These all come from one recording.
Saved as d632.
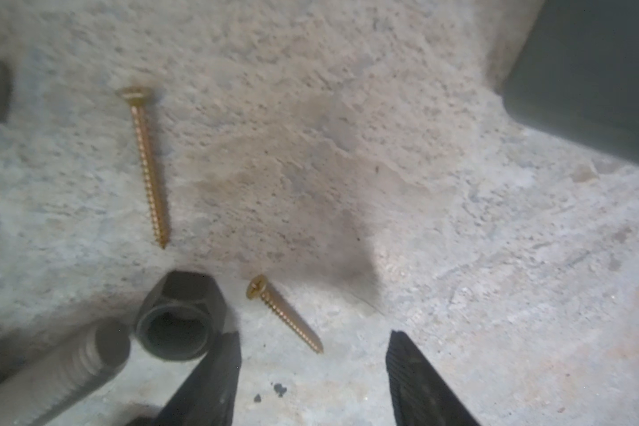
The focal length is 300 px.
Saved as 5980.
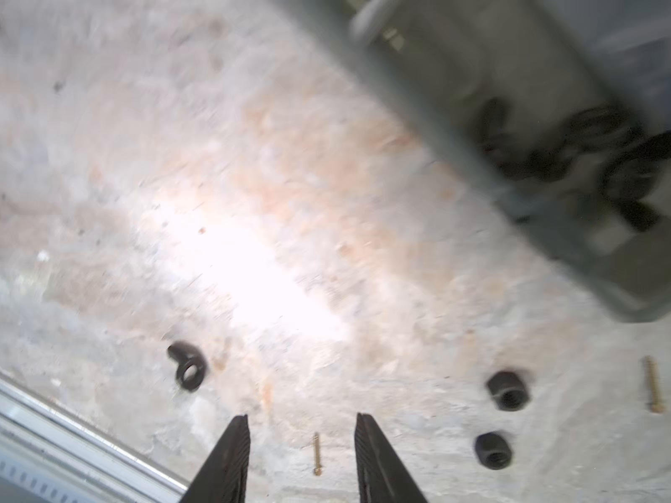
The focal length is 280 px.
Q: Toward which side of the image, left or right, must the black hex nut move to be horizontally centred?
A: left
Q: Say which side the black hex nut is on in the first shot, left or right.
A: left
